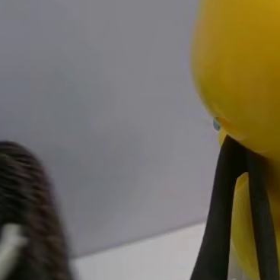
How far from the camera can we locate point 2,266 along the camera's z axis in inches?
10.67

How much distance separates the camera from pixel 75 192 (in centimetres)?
34.3

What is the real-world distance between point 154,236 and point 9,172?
13.0 cm

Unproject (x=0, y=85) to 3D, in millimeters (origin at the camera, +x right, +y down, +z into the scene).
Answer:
(-73, -30, 297)

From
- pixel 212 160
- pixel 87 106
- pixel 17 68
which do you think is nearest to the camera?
pixel 17 68

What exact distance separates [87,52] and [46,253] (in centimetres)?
12.0

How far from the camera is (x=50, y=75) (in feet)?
0.98

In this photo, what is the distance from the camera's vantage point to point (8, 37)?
286 millimetres

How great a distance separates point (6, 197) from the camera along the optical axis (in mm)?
304

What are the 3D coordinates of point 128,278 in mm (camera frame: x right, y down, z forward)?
(-7, 96, 351)

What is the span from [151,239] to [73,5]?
0.18 metres

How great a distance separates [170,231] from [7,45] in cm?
17.7

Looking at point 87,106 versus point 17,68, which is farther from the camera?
point 87,106

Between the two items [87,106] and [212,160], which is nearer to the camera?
[87,106]

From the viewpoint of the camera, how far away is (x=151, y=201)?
1.186ft

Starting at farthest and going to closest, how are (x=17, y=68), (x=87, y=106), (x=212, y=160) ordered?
1. (x=212, y=160)
2. (x=87, y=106)
3. (x=17, y=68)

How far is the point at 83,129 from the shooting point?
0.32m

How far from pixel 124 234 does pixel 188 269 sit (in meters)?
0.06

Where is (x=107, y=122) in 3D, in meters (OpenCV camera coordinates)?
(-0.018, -0.011, 0.323)

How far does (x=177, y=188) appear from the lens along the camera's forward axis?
362mm

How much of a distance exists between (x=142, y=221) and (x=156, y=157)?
55 millimetres

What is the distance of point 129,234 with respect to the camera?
1.222 feet
